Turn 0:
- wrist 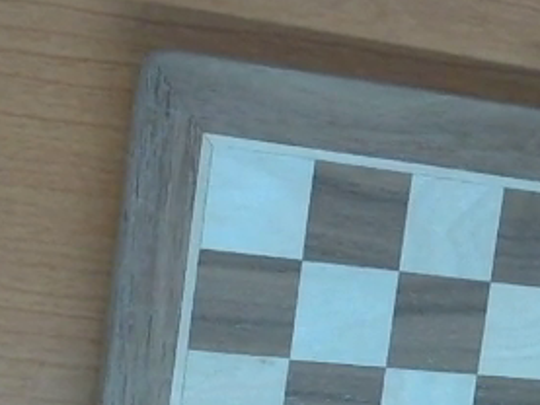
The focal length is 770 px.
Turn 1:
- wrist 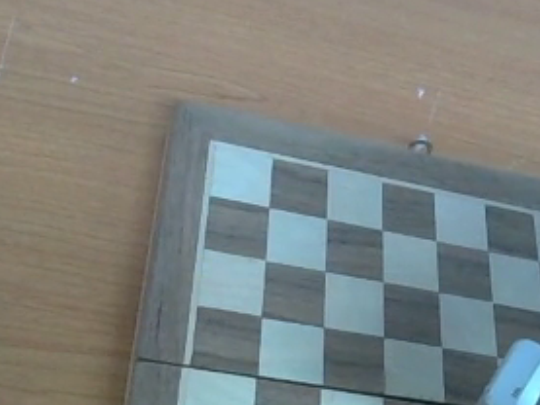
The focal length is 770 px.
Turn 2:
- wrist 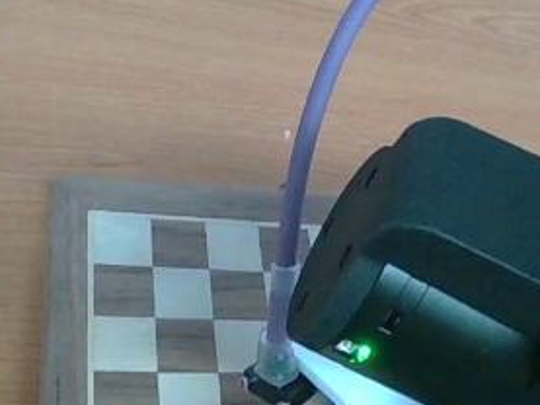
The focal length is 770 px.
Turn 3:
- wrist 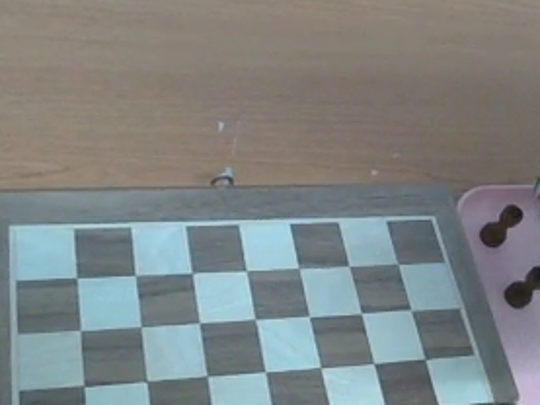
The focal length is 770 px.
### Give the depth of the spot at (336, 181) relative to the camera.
50.1 cm.

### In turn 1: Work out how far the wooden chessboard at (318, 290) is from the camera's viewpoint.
36.9 cm.

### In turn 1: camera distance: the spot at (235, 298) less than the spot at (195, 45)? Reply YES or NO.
YES.

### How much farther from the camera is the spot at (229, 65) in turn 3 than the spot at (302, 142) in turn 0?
30.8 cm.

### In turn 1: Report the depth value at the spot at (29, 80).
41.0 cm.

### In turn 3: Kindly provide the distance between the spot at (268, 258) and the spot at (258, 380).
7.3 cm.

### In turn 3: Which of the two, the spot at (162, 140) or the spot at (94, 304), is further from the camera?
The spot at (162, 140).

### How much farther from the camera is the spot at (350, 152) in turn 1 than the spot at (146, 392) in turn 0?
19.8 cm.

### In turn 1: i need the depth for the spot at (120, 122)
41.3 cm.

